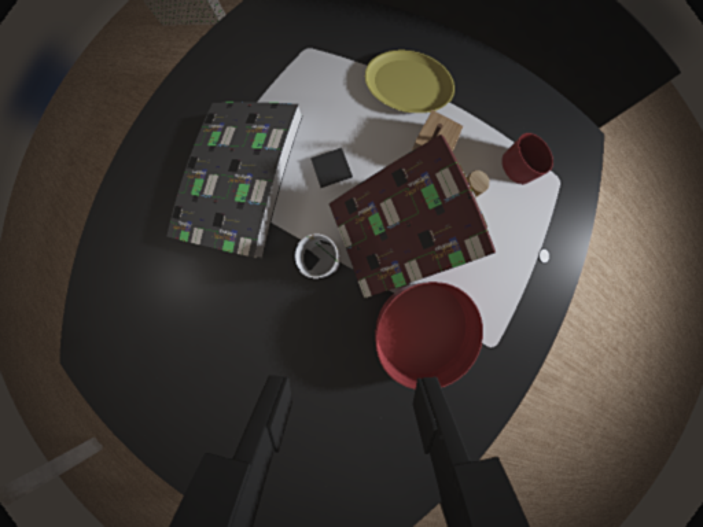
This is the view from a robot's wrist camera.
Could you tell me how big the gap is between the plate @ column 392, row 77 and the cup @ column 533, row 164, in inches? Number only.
4.6
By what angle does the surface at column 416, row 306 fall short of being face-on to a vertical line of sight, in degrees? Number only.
0
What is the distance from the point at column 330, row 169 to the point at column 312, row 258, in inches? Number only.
5.0
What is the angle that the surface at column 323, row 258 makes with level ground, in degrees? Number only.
0
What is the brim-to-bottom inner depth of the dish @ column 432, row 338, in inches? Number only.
1.9
